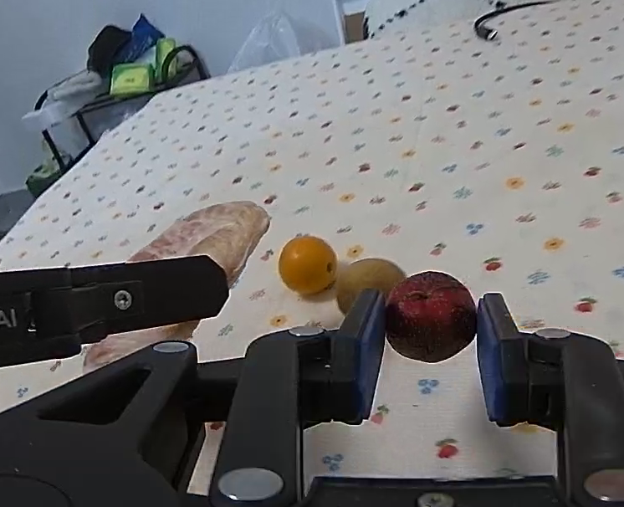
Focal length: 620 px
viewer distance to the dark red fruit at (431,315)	0.131 m
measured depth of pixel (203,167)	0.427 m
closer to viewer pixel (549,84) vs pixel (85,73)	pixel (549,84)
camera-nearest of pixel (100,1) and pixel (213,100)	pixel (213,100)
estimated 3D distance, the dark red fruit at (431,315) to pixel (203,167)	0.321 m
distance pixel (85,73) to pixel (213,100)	1.682 m
